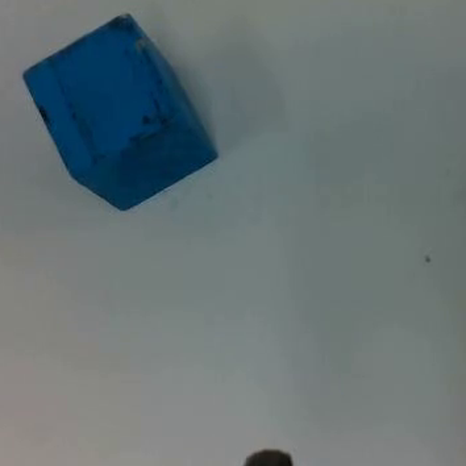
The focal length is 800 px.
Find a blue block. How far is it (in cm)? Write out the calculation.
Position in the image: (120, 112)
Endpoints: (76, 41), (160, 191)
Size in the image = √((160 − 76)² + (191 − 41)²) = 172 px
Real size ≈ 6.8 cm
Distance = focal length × real size / size in the image = 800 × 6.8 / 172 = 31.6 cm
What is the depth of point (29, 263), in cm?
35.5
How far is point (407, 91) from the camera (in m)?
0.342
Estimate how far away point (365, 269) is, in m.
0.331
